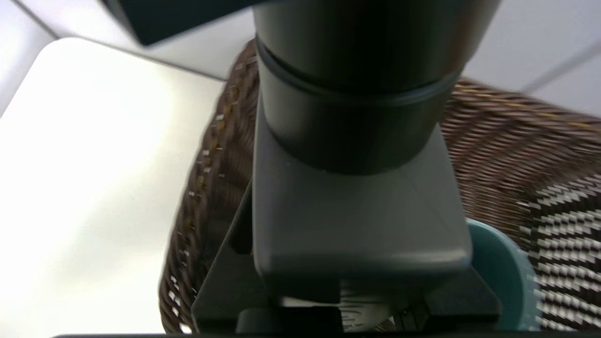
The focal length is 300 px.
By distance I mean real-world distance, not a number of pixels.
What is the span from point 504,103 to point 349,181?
0.192 metres

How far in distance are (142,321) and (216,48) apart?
9.25 inches

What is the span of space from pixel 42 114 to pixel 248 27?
0.722ft

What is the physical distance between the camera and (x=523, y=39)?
0.540 ft

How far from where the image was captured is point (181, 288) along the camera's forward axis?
0.529 feet

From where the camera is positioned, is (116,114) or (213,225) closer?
(213,225)

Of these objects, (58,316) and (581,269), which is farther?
(58,316)

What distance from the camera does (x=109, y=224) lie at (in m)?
0.262

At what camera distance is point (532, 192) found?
264 millimetres

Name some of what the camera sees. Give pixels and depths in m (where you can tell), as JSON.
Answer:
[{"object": "black pump bottle", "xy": [361, 141]}, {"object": "dark brown basket", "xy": [517, 155], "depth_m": 0.237}]

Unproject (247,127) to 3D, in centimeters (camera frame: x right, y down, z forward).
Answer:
(-3.5, -2.9, 20.2)

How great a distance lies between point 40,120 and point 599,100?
0.444 metres

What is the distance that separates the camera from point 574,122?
0.652ft

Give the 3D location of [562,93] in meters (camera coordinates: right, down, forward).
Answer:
(0.172, -0.051, 0.196)

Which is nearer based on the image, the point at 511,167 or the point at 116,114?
the point at 511,167

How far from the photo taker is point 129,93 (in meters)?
0.293

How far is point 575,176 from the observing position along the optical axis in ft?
0.753

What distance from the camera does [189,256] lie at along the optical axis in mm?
164
